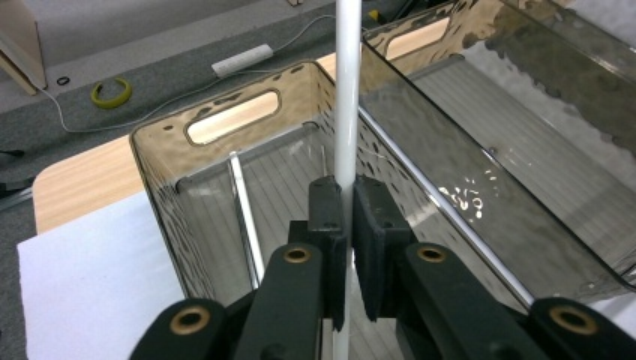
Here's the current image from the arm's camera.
Determine the additional camera distance of the bin at (158, 195) over the stick at (347, 90).
Options: 6.3 centimeters | 13.8 centimeters
13.8 centimeters
Determine the additional camera distance of the surface at (38, 152) over the surface at (173, 249).
Options: 46.0 centimeters | 98.2 centimeters | 31.5 centimeters | 67.2 centimeters
98.2 centimeters
Determine the additional camera distance of the surface at (146, 56) over the surface at (183, 285).
Options: 27.9 centimeters | 127.1 centimeters | 59.6 centimeters | 13.1 centimeters
127.1 centimeters
Please tell me the depth of the surface at (399, 128) as seen from the camera.
Options: 29.7 centimeters | 18.4 centimeters
29.7 centimeters
Tell me how far into the scene the surface at (137, 78) sits, measured from the camera.
Options: 1061.2 centimeters | 270.9 centimeters | 536.1 centimeters | 136.8 centimeters
136.8 centimeters
The surface at (71, 219) — depth?
Options: 30.1 centimeters | 18.0 centimeters
30.1 centimeters
